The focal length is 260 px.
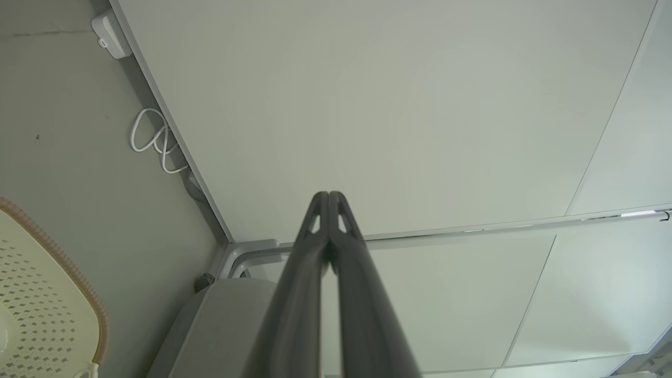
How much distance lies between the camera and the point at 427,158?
2.426 ft

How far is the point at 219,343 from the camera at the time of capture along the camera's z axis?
0.56 meters

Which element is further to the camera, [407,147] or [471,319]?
[471,319]

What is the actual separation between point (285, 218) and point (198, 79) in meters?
0.49

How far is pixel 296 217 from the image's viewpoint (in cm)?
87.9

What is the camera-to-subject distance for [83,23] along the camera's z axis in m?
0.52

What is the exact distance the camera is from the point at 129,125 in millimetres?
631

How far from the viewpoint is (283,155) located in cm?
74.5

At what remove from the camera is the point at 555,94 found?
623 millimetres

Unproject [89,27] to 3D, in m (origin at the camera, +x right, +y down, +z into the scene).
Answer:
(-0.558, -0.351, 0.538)

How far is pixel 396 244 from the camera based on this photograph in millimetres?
935

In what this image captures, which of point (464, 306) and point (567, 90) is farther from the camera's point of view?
point (464, 306)

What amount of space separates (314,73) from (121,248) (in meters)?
0.61

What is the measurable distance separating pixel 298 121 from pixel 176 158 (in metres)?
0.42

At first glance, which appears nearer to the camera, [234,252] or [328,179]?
[328,179]

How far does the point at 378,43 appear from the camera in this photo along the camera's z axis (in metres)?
0.58

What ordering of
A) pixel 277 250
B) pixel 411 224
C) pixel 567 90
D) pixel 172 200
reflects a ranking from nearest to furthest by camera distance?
pixel 567 90
pixel 172 200
pixel 411 224
pixel 277 250

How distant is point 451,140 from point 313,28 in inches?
17.97

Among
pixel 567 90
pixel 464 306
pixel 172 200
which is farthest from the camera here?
pixel 464 306

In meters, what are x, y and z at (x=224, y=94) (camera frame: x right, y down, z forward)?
(-0.285, -0.224, 0.647)

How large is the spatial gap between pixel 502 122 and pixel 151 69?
904mm

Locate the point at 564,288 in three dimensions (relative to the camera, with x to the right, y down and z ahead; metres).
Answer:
(0.944, 0.440, 1.022)
